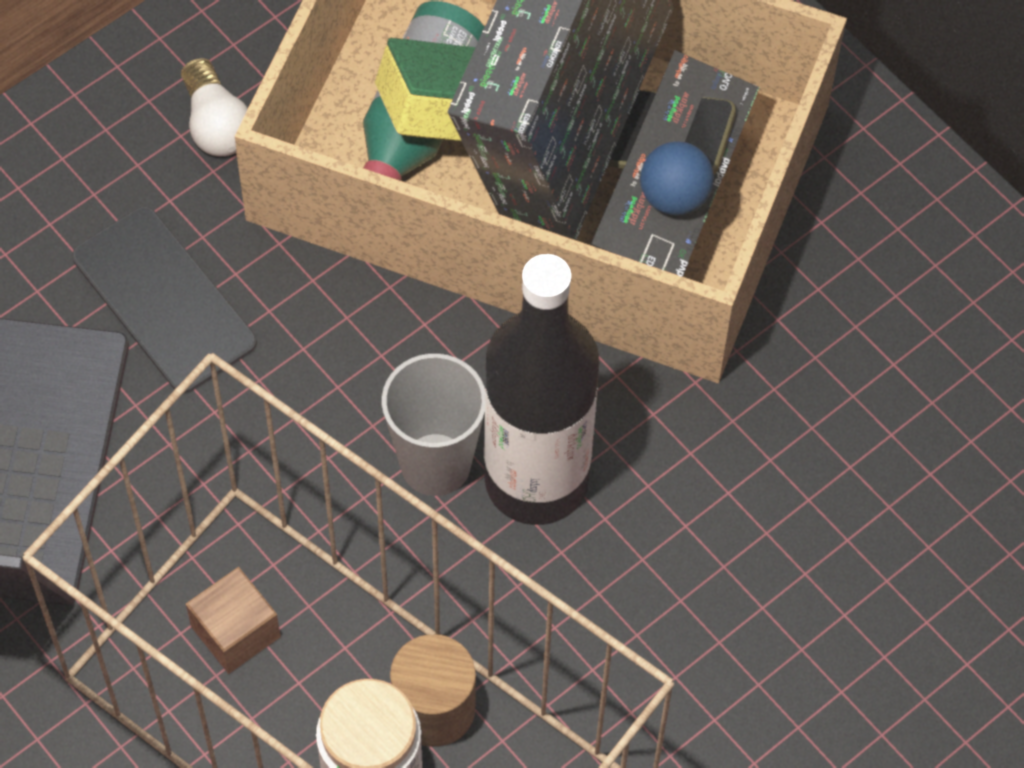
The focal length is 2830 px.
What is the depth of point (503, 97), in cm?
191.8
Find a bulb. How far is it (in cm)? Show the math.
Pixel: (212, 109)
Opposite edges: (191, 110), (242, 102)
Size in the image = sqrt((242 - 191)**2 + (110 - 102)**2) = 52 px
Real size ~ 3.9 cm
Distance = focal length * real size / size in the image = 2830 * 3.9 / 52 = 212.2 cm
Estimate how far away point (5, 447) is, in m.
2.049
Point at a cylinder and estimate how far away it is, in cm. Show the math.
Pixel: (437, 686)
Opposite edges: (410, 702), (474, 670)
Size in the image = sqrt((474 - 410)**2 + (702 - 670)**2) = 72 px
Real size ~ 4.9 cm
Distance = focal length * real size / size in the image = 2830 * 4.9 / 72 = 192.6 cm
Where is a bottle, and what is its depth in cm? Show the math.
Pixel: (540, 402)
Opposite edges: (485, 387), (596, 392)
Size in the image = sqrt((596 - 485)**2 + (392 - 387)**2) = 111 px
Real size ~ 7.4 cm
Distance = focal length * real size / size in the image = 2830 * 7.4 / 111 = 188.7 cm
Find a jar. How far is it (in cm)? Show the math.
Pixel: (369, 728)
Opposite edges: (318, 723), (418, 723)
Size in the image = 418 - 318 = 100 px
Real size ~ 6.6 cm
Distance = focal length * real size / size in the image = 2830 * 6.6 / 100 = 186.8 cm
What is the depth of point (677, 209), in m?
2.048
